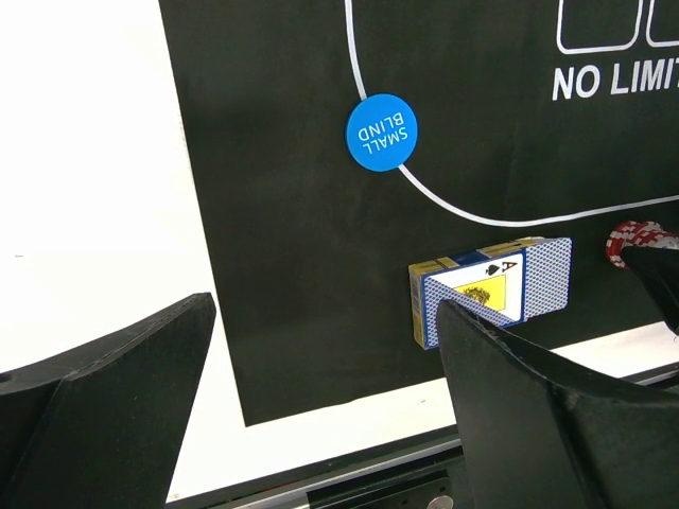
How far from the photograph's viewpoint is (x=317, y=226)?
0.960ft

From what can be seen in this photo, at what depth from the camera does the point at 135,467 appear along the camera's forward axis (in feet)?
0.316

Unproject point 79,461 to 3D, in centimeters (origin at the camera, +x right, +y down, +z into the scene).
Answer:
(-4.8, 3.7, 7.6)

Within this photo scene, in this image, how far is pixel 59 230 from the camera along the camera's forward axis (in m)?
0.251

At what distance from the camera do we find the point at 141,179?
10.00 inches

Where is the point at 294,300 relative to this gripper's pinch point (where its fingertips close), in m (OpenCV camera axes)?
(-0.026, 0.013, 0.157)

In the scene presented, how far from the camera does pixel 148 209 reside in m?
0.260

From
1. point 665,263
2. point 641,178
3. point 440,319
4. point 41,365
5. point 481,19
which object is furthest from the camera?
point 641,178

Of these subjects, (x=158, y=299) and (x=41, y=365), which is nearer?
(x=41, y=365)

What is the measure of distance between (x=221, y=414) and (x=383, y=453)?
15.7cm

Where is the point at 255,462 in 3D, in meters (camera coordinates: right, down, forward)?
(-0.069, 0.170, 0.346)

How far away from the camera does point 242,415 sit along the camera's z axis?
327 millimetres

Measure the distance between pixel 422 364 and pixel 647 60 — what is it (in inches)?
11.65

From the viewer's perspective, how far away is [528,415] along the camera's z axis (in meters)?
0.076

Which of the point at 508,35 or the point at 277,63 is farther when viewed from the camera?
the point at 508,35

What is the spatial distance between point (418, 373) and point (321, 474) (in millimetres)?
126

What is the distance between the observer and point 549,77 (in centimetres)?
30.1

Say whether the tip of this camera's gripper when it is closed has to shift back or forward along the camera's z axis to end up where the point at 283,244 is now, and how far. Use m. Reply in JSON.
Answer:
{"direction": "forward", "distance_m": 0.141}

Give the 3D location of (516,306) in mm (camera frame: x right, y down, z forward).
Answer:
(144, 39, 335)

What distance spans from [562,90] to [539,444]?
1.024 ft

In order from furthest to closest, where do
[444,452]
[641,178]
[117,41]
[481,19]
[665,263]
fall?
[444,452]
[641,178]
[665,263]
[481,19]
[117,41]

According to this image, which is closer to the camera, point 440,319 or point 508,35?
point 440,319

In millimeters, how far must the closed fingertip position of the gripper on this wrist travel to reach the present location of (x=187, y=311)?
47

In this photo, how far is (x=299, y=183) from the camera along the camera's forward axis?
280mm

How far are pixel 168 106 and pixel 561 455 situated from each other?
0.256 metres

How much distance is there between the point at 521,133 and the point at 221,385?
0.965 feet

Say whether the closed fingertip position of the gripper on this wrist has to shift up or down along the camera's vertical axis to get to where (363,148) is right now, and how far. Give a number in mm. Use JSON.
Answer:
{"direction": "up", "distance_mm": 91}
